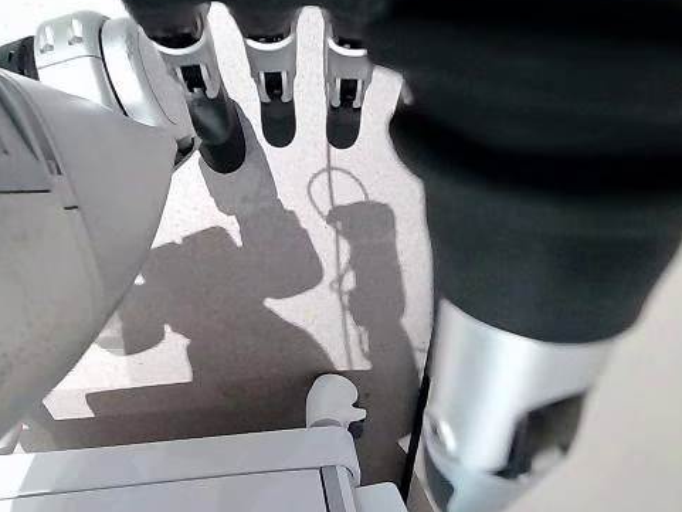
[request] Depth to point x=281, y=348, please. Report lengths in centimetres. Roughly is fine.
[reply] 76 cm, roughly.
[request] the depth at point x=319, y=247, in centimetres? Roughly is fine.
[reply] 71 cm, roughly.
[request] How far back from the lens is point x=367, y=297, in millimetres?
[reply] Its depth is about 752 mm.
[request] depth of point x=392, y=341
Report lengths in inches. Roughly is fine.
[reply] It's about 31 in away.
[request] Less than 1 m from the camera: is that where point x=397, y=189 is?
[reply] yes
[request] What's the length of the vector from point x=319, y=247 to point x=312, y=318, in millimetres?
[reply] Roughly 128 mm.
